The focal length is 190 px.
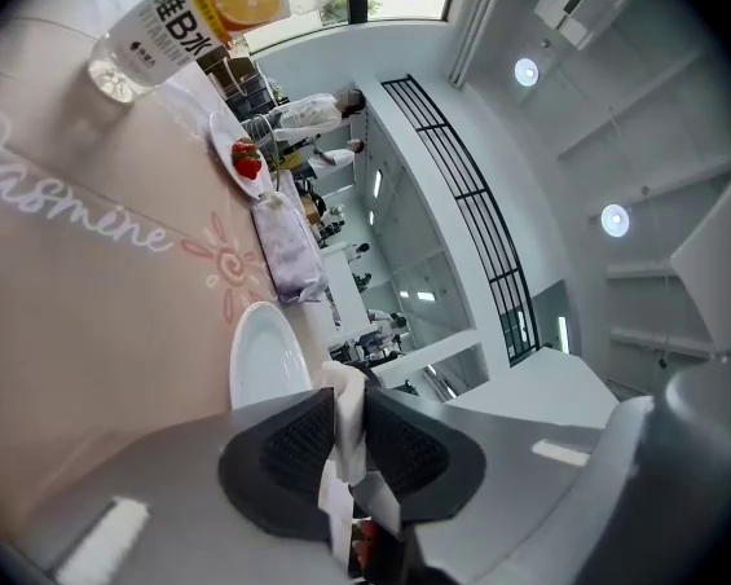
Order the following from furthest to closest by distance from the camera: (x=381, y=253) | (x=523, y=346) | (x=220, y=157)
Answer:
1. (x=381, y=253)
2. (x=523, y=346)
3. (x=220, y=157)

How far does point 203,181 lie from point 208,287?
0.119m

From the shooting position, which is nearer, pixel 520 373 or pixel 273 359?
pixel 273 359

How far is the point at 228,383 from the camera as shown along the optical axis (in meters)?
0.107

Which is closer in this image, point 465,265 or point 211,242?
point 211,242

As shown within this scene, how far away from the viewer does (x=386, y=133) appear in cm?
288.4

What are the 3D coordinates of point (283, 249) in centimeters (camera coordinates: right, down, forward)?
(-10.7, -5.8, 24.3)

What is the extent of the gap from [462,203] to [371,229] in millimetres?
2611

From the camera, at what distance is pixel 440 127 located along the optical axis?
9.508 feet

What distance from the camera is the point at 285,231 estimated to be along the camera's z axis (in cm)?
24.3

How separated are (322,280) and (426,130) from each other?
4.115 m

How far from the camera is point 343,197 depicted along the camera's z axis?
5082 millimetres

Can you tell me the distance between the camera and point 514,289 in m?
2.984

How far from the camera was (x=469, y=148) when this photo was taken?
2855mm

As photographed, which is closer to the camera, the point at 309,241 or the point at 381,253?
the point at 309,241

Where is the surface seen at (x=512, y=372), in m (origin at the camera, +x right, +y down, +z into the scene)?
(2.501, 1.326, 2.763)

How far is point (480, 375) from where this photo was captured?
3.026 metres

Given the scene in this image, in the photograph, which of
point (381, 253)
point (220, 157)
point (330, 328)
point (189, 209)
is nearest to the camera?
point (189, 209)

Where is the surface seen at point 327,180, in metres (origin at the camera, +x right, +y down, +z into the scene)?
(-0.999, -3.088, 4.897)

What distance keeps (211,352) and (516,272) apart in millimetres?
3985

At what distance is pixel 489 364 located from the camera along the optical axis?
9.317 feet

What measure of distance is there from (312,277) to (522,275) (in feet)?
12.820

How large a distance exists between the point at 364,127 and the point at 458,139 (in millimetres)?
2210
